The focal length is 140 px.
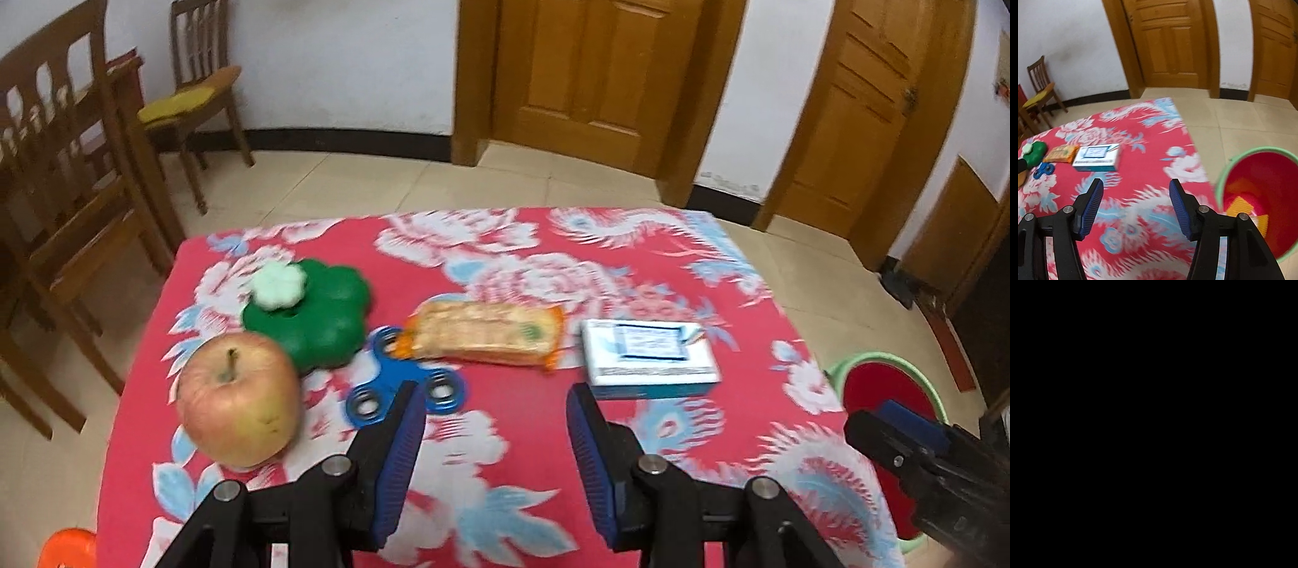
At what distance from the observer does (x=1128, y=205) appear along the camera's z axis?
0.607ft

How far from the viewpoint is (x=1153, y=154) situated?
248 mm

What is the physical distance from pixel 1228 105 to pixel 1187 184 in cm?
133.9

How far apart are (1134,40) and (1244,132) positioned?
57.15 inches

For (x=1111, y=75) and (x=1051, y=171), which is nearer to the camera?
(x=1051, y=171)

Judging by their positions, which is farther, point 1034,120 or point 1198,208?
point 1034,120

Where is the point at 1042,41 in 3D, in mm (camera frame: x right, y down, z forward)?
(-1380, -1294, 999)

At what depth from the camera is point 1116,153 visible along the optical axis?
0.24 meters

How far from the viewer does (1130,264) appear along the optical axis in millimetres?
122

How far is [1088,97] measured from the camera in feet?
5.39

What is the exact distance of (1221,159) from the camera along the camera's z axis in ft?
2.87

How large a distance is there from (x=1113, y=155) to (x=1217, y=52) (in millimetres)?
1314

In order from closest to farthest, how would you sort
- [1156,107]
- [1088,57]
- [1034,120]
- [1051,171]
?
[1051,171] → [1156,107] → [1088,57] → [1034,120]

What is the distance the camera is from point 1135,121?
326mm

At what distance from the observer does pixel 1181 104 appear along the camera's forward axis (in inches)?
54.15

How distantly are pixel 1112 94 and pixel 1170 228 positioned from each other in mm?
1665

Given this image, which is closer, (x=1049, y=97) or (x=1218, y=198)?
(x=1218, y=198)

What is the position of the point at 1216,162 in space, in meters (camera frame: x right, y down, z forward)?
(0.384, 0.144, 0.862)

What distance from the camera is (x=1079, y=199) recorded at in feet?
0.25

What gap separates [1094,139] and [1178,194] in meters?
0.27

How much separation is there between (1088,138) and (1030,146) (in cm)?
18.4

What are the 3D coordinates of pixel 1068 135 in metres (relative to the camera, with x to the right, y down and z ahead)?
(-0.245, -0.015, 0.335)

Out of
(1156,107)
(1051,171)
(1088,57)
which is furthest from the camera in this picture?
(1088,57)
